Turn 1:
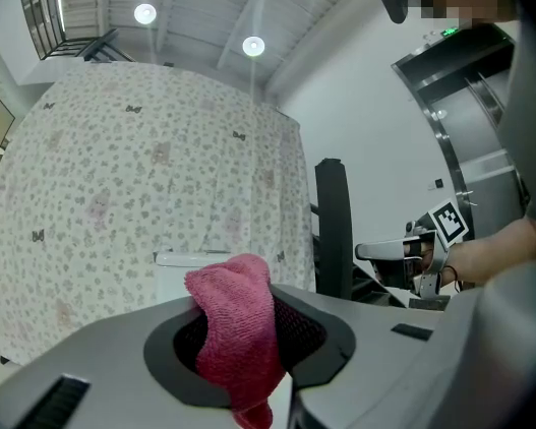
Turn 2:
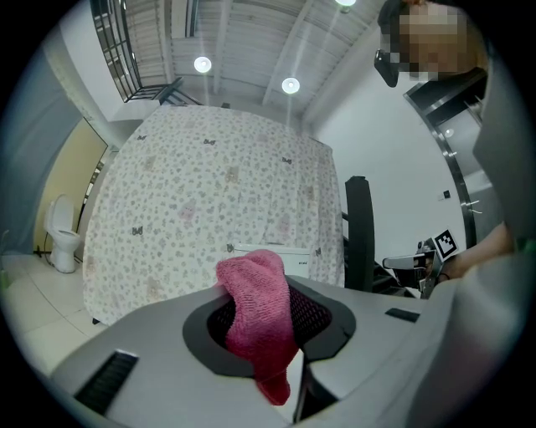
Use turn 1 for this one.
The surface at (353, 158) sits 2.06 meters from the camera.
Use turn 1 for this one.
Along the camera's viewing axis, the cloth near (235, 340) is 0.06 meters out.
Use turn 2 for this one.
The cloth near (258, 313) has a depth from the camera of 0.06 meters.
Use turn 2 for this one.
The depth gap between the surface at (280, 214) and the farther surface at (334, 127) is 1.87 meters.
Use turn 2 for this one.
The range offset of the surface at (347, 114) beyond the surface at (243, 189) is 1.53 meters.
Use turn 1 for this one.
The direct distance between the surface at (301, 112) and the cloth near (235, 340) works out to 3.59 meters.
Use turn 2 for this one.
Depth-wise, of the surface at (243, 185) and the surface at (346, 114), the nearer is the surface at (243, 185).
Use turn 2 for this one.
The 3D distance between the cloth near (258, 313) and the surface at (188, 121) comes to 1.21 meters.
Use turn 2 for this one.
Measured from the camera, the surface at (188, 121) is 0.76 meters away.
